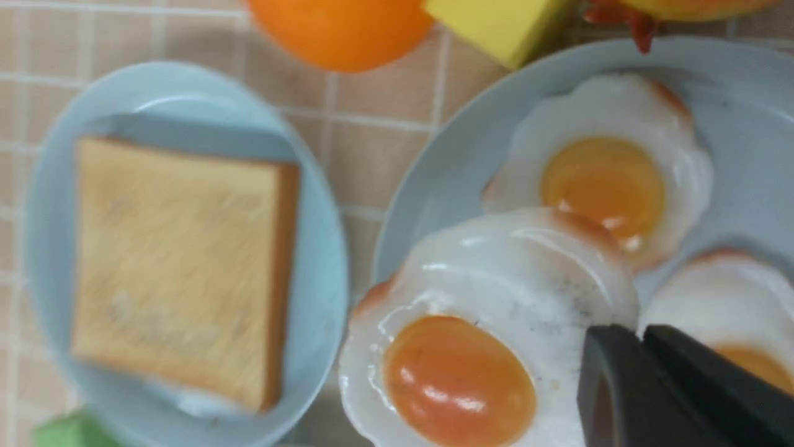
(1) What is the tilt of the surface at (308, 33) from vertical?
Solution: approx. 33 deg
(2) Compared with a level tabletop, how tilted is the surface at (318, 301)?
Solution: approx. 3 deg
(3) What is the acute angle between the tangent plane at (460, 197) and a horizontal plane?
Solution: approx. 8 deg
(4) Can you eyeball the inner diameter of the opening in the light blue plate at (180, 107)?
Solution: approx. 0.174m
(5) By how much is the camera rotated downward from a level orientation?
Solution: approx. 66 deg
